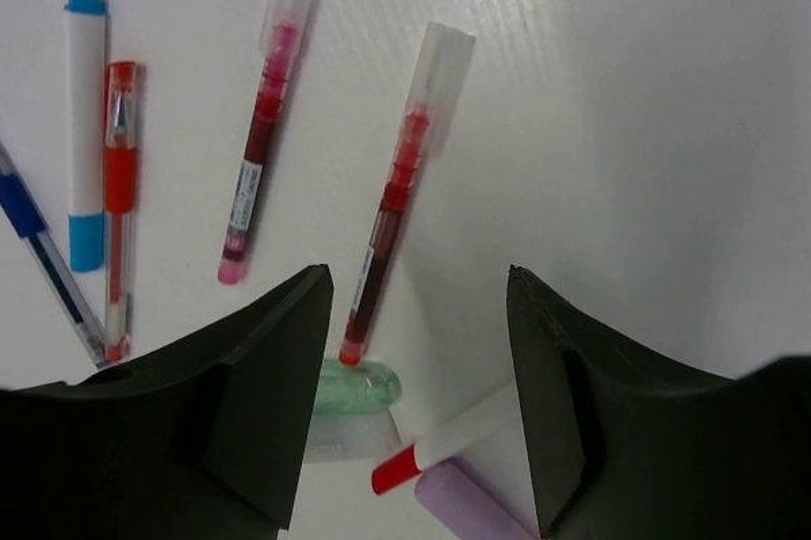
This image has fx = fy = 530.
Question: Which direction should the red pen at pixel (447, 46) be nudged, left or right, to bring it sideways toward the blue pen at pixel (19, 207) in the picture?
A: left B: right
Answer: A

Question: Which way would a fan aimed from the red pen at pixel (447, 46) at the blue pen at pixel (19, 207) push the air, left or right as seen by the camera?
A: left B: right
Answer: A

